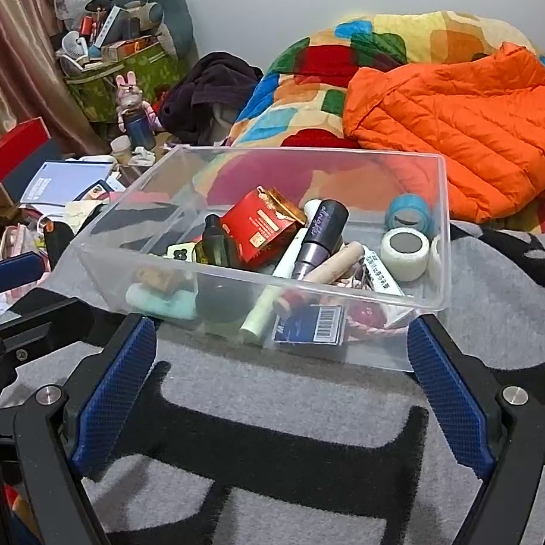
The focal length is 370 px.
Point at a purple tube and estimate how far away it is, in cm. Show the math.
Location: (322, 234)
Opposite edges: (304, 236), (338, 247)
Apparent size = √((338 - 304)² + (247 - 236)²) = 36 px
Real size ≈ 2.8 cm
Distance = focal length × real size / apparent size = 370 × 2.8 / 36 = 28.8 cm
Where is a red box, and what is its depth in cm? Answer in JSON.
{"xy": [264, 222], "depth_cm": 30.8}
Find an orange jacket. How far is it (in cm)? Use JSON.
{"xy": [477, 133], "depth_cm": 47.1}
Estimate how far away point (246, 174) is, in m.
0.353
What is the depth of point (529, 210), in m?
0.471
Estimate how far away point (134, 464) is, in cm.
17.7
